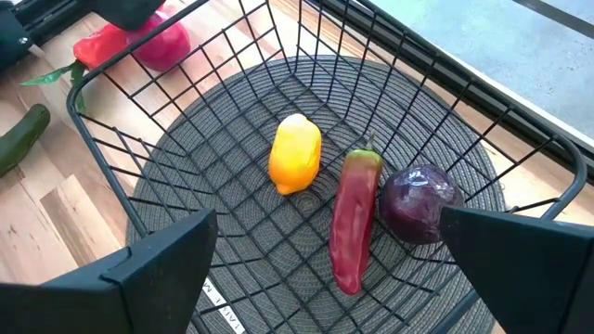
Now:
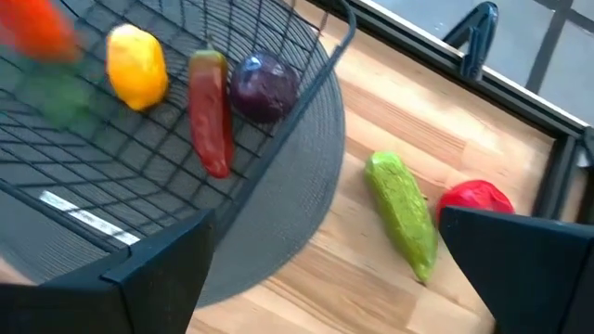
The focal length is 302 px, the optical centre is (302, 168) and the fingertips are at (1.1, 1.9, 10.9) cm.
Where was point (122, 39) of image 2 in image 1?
[291, 127]
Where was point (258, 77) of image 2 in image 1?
[422, 196]
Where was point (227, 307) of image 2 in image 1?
out of view
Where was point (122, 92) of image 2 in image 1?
[276, 175]
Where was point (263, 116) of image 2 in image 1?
[412, 236]
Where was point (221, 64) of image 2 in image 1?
[377, 167]
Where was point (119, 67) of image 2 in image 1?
[280, 152]
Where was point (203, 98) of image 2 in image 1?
[351, 200]
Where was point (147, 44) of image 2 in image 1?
[311, 136]
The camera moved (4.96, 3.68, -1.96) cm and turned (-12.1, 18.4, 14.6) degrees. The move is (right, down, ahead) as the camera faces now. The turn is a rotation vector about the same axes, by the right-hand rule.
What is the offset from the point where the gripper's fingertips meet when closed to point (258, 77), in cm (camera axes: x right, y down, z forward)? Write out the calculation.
Same point in image 1: (422, 196)
Lens distortion: small
With the camera's turn undone = (422, 196) rotated by (12.1, -18.4, -14.6) degrees = (316, 115)
Parallax in x = 316 - 258 = 58 px
Pixels from centre = 316 - 302 = 14 px
Depth = (focal length * move right - pixels from centre * move ahead) / parallax = (302 * 4.96 - 14 * (-1.96)) / 58 = (1497.92 - (-27.44)) / 58 = 1525.36 / 58 = 26.3 cm
Right of the camera = (x - centre x) * depth / focal length = (258 - 302) * 26.3 / 302 = -3.8 cm
Down from the camera = (y - centre y) * depth / focal length = (77 - 168) * 26.3 / 302 = -7.9 cm
Offset = (right, down, depth) - fingertips = (-3.8, -7.9, 26.3) - (1.1, 1.9, 10.9) = (-4.9, -9.8, 15.4) cm
Would the fingertips close on that exact spot? no
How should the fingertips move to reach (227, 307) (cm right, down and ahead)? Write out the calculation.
Same point in image 1: out of view, so can't triangulate
Estimated depth ~ 28.9 cm
Right of the camera ~ -7.3 cm
Down from the camera ~ 13.5 cm
Offset = (right, down, depth) - fingertips = (-7.3, 13.5, 28.9) - (1.1, 1.9, 10.9) = (-8.4, 11.6, 18.0) cm
Would the fingertips close on that exact spot? no
